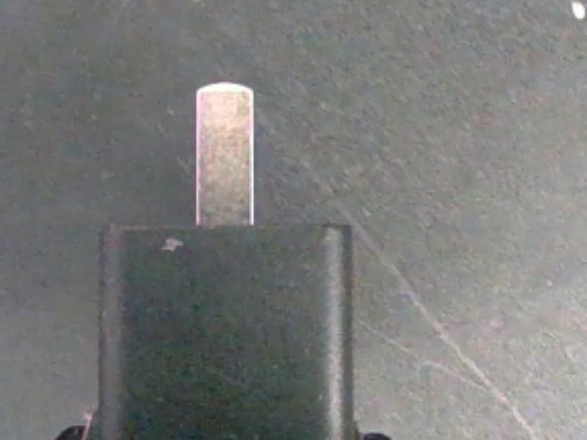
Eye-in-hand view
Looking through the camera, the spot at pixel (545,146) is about 0.125m away.
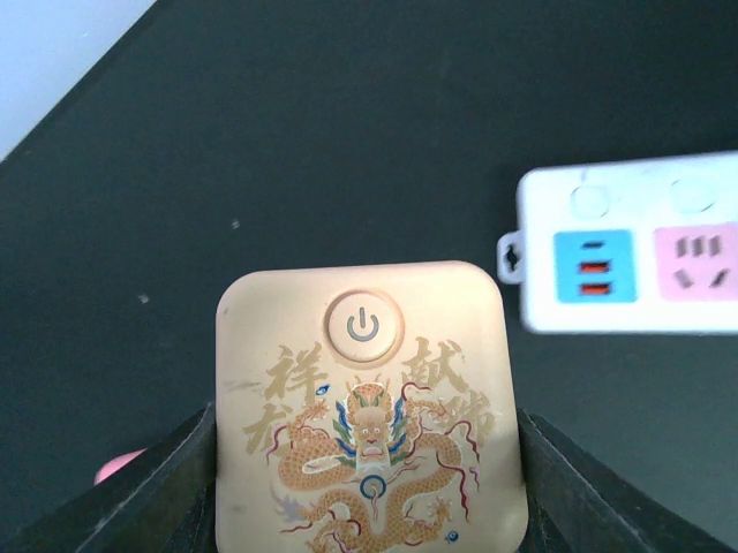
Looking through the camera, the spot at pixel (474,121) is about 0.260m away.
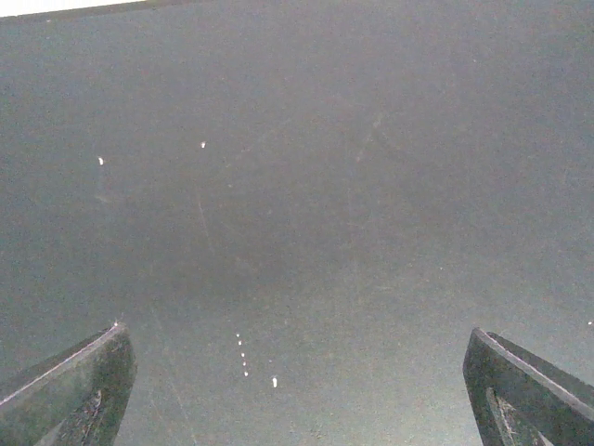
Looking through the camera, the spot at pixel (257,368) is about 0.253m away.
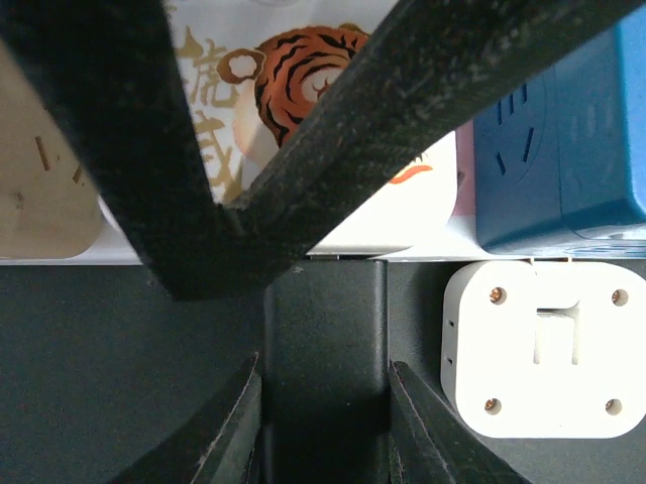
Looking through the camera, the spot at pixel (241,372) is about 0.084m away.
